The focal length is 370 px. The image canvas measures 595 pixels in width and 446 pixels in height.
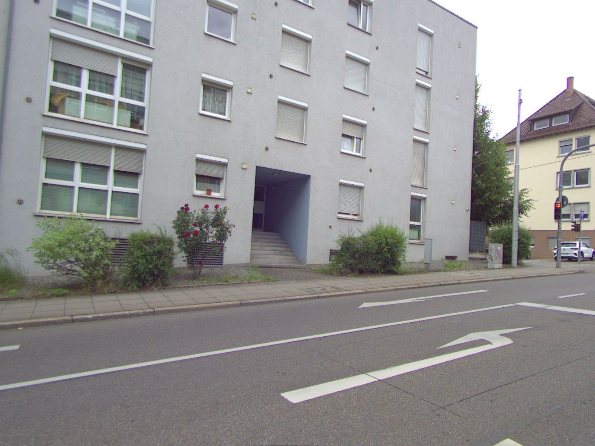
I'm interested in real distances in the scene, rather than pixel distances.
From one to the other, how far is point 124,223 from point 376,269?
8736mm

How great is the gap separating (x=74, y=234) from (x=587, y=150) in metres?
39.7

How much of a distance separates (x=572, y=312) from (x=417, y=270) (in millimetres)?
7148

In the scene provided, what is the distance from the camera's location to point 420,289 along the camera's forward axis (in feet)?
34.1

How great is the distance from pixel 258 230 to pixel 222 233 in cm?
575

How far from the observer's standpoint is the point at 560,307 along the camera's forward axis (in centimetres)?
757

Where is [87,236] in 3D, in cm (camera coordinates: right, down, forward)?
(-504, 31, 863)

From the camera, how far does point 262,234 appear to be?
53.4 ft

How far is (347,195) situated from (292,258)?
12.5 ft

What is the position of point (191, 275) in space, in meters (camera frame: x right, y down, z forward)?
(-3.16, 1.49, 10.77)

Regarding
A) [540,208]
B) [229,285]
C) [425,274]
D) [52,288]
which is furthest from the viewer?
[540,208]

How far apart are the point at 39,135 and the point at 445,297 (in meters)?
11.7

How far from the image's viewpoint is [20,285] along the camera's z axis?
28.1 ft

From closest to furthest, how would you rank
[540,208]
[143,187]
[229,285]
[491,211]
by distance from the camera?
[229,285] < [143,187] < [491,211] < [540,208]

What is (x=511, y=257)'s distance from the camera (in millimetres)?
17910

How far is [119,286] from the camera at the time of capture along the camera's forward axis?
892 cm

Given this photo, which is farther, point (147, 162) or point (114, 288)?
point (147, 162)

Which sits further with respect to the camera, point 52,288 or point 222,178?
point 222,178

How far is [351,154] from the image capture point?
1619 cm

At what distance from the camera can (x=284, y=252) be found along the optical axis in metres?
15.5

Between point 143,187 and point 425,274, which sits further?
point 425,274

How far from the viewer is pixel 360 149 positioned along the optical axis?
658 inches

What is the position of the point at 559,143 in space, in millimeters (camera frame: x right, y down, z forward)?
(26382, -7732, 37699)
